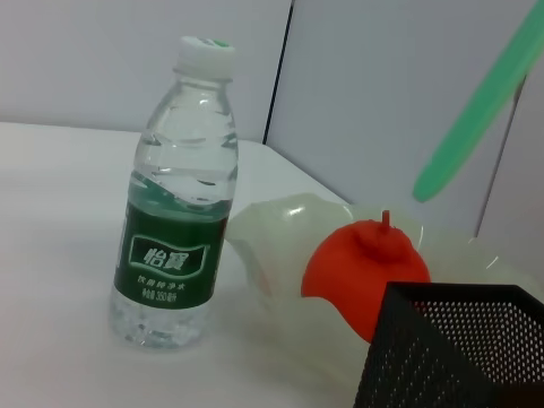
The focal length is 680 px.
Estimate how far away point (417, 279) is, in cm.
45.2
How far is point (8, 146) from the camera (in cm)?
68.3
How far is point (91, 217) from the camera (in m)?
0.562
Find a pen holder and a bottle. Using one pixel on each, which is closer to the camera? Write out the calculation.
Pen holder: pixel (504, 366), depth ≈ 31.2 cm
Bottle: pixel (182, 181), depth ≈ 37.3 cm
Compare the depths: 31.2 < 37.3
Answer: pen holder
